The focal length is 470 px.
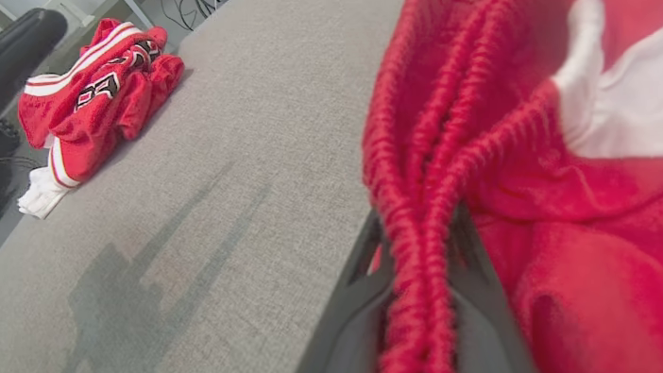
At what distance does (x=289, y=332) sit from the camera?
0.194 metres

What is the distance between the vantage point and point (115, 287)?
0.297 metres

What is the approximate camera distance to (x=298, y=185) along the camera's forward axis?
0.803 ft

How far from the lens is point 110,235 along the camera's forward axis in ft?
1.122

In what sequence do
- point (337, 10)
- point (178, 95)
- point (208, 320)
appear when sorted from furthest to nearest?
point (178, 95) → point (337, 10) → point (208, 320)

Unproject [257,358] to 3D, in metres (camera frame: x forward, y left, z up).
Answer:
(0.198, 0.029, -0.069)

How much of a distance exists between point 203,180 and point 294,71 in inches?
3.74

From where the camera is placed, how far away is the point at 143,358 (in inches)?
9.67

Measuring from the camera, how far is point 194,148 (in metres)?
0.342

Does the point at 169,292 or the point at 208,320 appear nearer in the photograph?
the point at 208,320

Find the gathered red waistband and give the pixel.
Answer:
(421, 192)

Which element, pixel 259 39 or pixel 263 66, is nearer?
pixel 263 66

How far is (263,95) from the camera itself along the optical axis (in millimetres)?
331

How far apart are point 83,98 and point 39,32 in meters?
0.252

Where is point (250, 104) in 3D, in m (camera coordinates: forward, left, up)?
(0.333, 0.055, 0.057)

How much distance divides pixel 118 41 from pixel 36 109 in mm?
105

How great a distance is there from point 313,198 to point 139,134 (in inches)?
9.78

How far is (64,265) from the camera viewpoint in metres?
0.361
